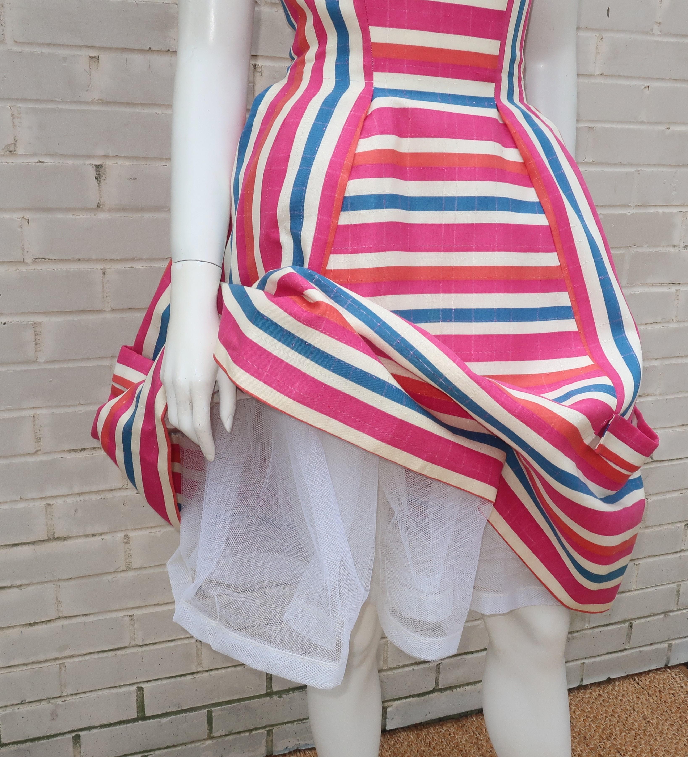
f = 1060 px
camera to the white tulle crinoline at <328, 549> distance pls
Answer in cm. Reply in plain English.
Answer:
Along the camera's viewing axis, the white tulle crinoline at <328, 549> is 100.6 centimetres out.
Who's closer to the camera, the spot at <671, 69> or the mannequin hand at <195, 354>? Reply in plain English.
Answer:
In the depth comparison of the spot at <671, 69> and the mannequin hand at <195, 354>, the closer one is the mannequin hand at <195, 354>.
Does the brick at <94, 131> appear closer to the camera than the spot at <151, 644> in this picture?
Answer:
Yes
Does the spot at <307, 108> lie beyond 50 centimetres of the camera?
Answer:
Yes
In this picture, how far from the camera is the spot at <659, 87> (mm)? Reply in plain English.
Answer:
The spot at <659, 87> sits 1621 millimetres from the camera.
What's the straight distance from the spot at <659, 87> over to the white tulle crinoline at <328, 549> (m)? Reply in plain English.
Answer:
As the crow flies, the spot at <659, 87> to the white tulle crinoline at <328, 549> is 0.995 metres.
